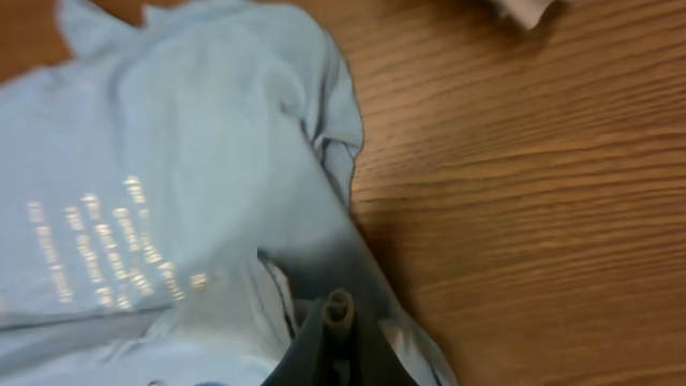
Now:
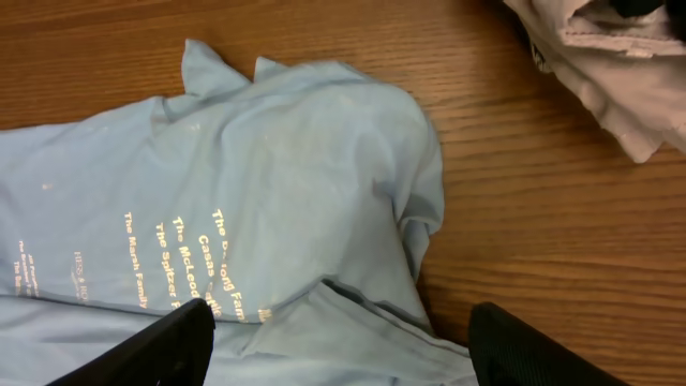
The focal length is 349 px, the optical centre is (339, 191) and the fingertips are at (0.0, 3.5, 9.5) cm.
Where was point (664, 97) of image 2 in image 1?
out of view
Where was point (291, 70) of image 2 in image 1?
[174, 11]
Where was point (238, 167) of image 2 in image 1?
[142, 123]
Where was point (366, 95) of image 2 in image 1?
[258, 18]
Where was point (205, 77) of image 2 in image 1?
[92, 34]
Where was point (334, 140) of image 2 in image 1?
[234, 71]
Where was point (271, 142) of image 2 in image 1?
[170, 85]
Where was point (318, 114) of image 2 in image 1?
[213, 47]
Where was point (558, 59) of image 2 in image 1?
out of view
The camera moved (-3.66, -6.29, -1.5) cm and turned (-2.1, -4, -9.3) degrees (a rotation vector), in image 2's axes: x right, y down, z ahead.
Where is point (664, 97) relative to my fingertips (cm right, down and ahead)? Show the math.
In image 1: out of view, so can't triangulate
Estimated depth ~ 16.4 cm
Right of the camera ~ 15.4 cm
Down from the camera ~ -4.5 cm
Offset = (right, down, depth) - fingertips = (15.4, -4.5, 16.4) - (0.0, 3.5, 9.5) = (15.4, -8.0, 6.9) cm
Between the fingers? no
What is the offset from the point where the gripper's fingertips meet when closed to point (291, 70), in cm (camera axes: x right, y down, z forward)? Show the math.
In image 1: (174, 11)
Lens distortion: small
With the camera's turn undone = (174, 11) rotated by (2.1, 4, 9.3) degrees = (231, -23)
Shift in y = -23 - 70 = -93 px
Pixels from centre = -23 - 191 = -214 px
Depth = (focal length * move down - pixels from centre * move ahead) / shift = (349 * (-6.29) - (-214) * (-1.5)) / (-93) = (-2195.21 - 321) / (-93) = -2516.21 / (-93) = 27.1 cm
Right of the camera = (x - centre x) * depth / focal length = (291 - 339) * 27.1 / 349 = -3.7 cm
Down from the camera = (y - centre y) * depth / focal length = (70 - 191) * 27.1 / 349 = -9.4 cm
Offset = (right, down, depth) - fingertips = (-3.7, -9.4, 27.1) - (0.0, 3.5, 9.5) = (-3.7, -12.9, 17.6) cm
Between the fingers? no
